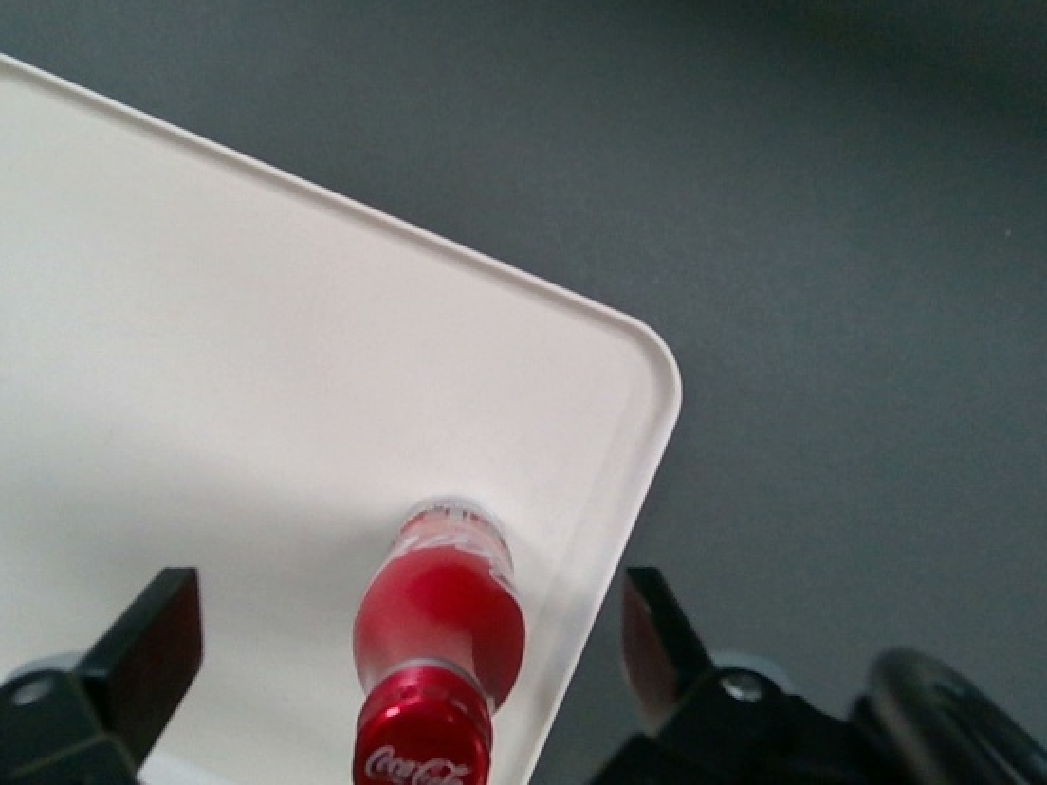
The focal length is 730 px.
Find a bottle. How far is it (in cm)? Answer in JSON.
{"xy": [437, 636], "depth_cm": 17.8}
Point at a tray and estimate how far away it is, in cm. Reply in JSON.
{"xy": [175, 368], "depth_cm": 32.5}
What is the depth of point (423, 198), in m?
0.333
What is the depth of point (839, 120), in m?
0.336
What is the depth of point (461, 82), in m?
0.338
